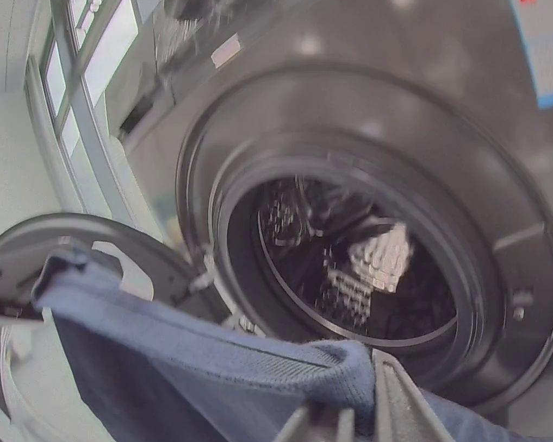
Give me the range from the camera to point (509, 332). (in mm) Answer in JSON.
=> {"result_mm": 182}
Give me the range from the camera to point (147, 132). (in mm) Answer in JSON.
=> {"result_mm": 380}
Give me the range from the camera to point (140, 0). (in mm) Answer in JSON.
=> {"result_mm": 1288}
